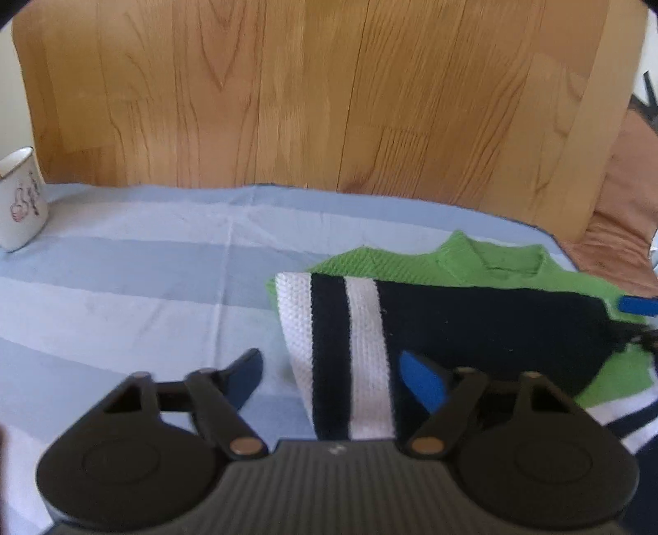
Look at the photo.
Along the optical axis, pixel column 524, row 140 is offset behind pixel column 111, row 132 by 4.1 centimetres.
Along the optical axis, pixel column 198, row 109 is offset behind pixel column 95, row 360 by 9.2 centimetres.
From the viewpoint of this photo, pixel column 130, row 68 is 18.1 centimetres away.
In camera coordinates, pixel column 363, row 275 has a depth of 20.3 centimetres.
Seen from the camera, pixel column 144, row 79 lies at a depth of 19.4 centimetres.
